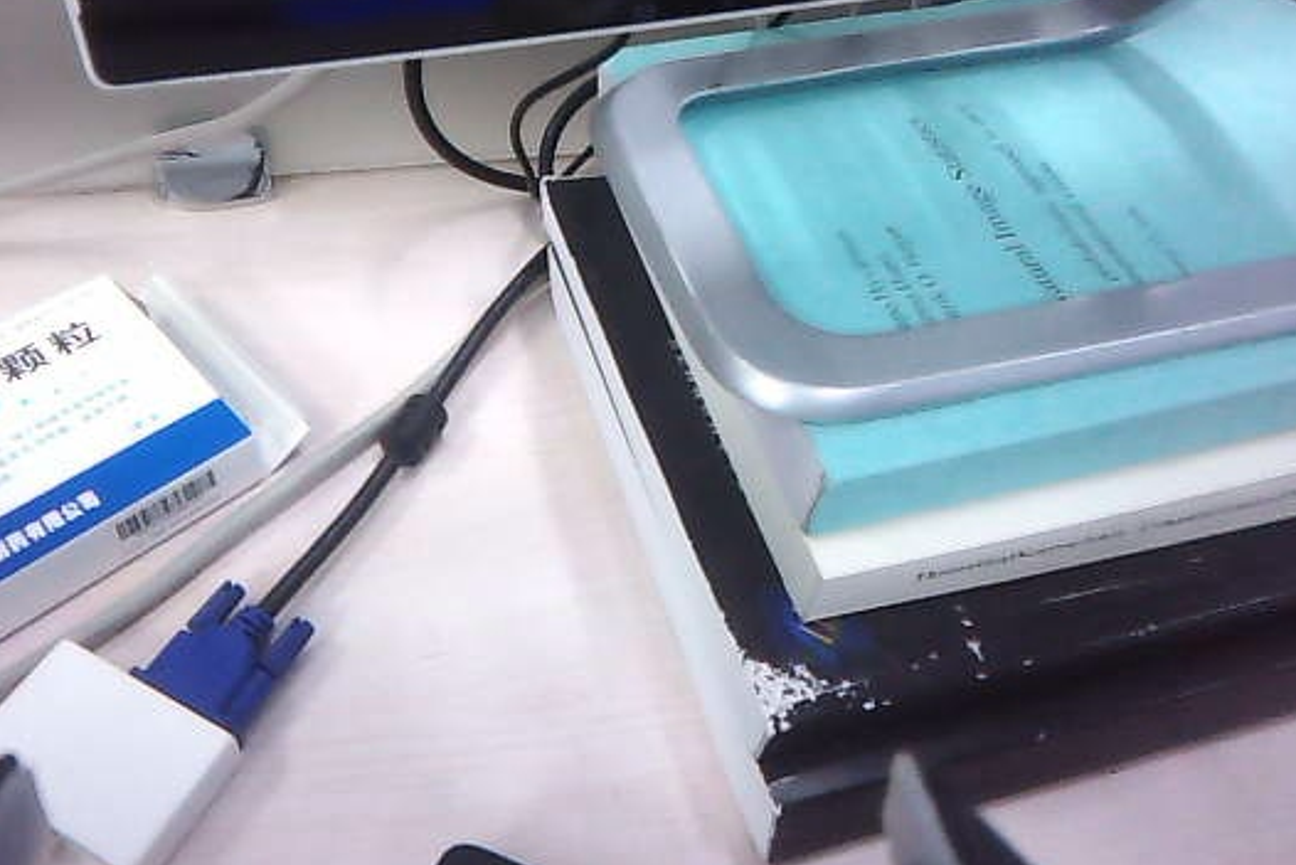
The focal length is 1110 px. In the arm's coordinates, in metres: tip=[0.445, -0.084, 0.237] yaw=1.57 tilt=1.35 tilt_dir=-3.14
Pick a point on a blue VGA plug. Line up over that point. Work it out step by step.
Blue VGA plug: at (220, 656)
Spot straight below the gripper: below the image
Error right in the image ≈ -0.089 m
Error up in the image ≈ 0.123 m
Image right, in the arm's axes = (cos(yaw), sin(yaw)) = (cos(1.57), sin(1.57)) = (0.001, 1.000)
Image up, in the arm's axes = (-sin(yaw), cos(yaw)) = (-1.000, 0.001)
Move = error right × image right + error up × image up = -0.089 × (0.001, 1.000) + 0.123 × (-1.000, 0.001) = (-0.123, -0.089) m
Goal = tip + move = (0.445, -0.084) + (-0.123, -0.089) = (0.322, -0.173) m
Distance to move = √((-0.123)² + (-0.089)²) = 0.152 m
Lined up to begin with (within 0.02 m)? 0.152 ≥ 0.02, so no
